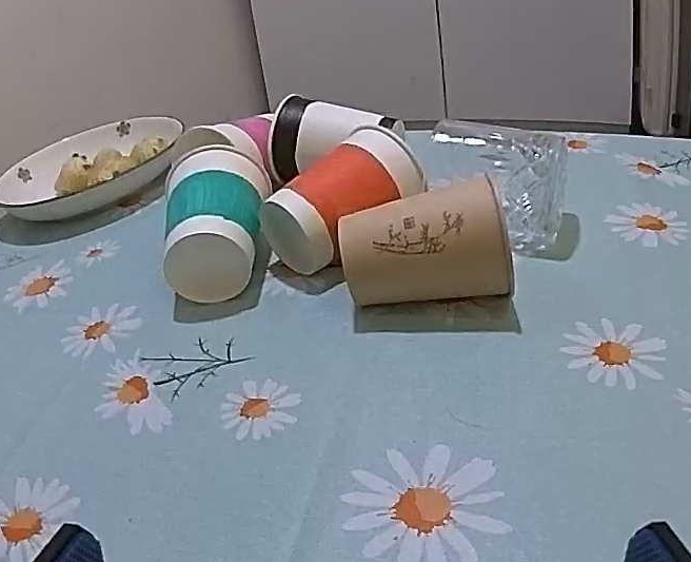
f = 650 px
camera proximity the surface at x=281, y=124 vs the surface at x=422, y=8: surface at x=281, y=124
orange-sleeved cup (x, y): x=341, y=198
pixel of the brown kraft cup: x=428, y=243
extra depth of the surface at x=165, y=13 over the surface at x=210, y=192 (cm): 94.2
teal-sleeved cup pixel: x=210, y=230
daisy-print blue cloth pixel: x=473, y=414
